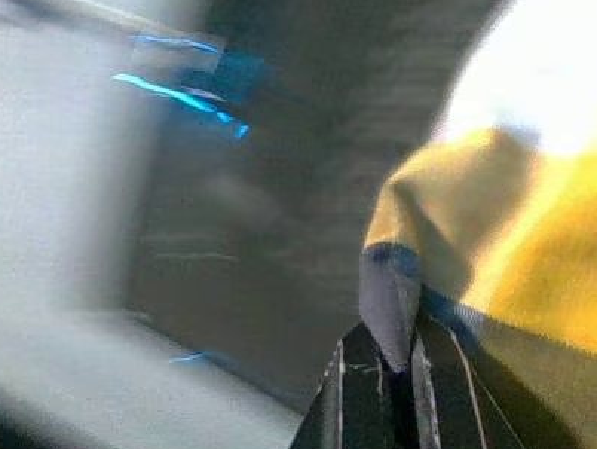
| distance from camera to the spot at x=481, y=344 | 3.9 inches |
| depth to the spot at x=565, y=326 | 3.7 inches |
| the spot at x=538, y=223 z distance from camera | 4.1 inches |
